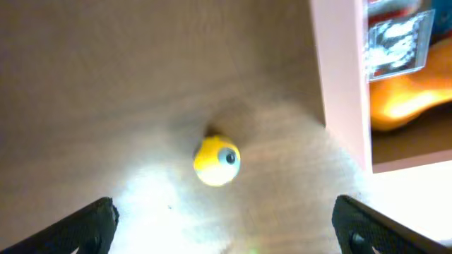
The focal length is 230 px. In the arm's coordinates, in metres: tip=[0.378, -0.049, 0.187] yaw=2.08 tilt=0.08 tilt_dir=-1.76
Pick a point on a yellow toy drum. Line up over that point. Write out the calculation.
Yellow toy drum: pixel (217, 155)
Where the gripper would land: (236, 90)
Offset right in the image ≈ -0.019 m
Offset up in the image ≈ -0.064 m
Image right, in the arm's axes = (cos(yaw), sin(yaw)) = (cos(2.08), sin(2.08)) = (-0.487, 0.873)
Image up, in the arm's axes = (-sin(yaw), cos(yaw)) = (-0.873, -0.487)
Move = offset right × image right + offset up × image up = -0.019 × (-0.487, 0.873) + (-0.064) × (-0.873, -0.487) = (0.065, 0.015) m
Target = tip + move = (0.378, -0.049) + (0.065, 0.015) = (0.443, -0.034) m
Distance to move = √(0.065² + 0.015²) = 0.067 m
Already lined up (within 0.02 m)? 0.067 ≥ 0.02, so no
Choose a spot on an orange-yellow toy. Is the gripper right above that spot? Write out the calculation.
Orange-yellow toy: pixel (408, 94)
Where the gripper would land: (236, 90)
Offset right in the image ≈ 0.158 m
Offset up in the image ≈ 0.016 m
Image right, in the arm's axes = (cos(yaw), sin(yaw)) = (cos(2.08), sin(2.08)) = (-0.487, 0.873)
Image up, in the arm's axes = (-sin(yaw), cos(yaw)) = (-0.873, -0.487)
Move = offset right × image right + offset up × image up = 0.158 × (-0.487, 0.873) + 0.016 × (-0.873, -0.487) = (-0.091, 0.130) m
Target = tip + move = (0.378, -0.049) + (-0.091, 0.130) = (0.287, 0.081) m
Distance to move = √((-0.091)² + 0.130²) = 0.159 m
Lined up (within 0.02 m)? 0.159 ≥ 0.02, so no
